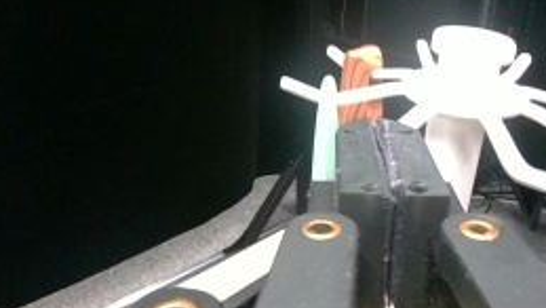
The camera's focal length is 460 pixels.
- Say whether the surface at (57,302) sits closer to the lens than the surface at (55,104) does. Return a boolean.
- False
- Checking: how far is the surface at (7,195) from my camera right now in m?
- 1.18m
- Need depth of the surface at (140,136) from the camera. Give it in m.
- 1.33m
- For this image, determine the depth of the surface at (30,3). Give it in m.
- 1.05m
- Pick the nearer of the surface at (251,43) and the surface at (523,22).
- The surface at (251,43)
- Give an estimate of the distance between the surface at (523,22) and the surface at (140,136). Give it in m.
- 1.49m
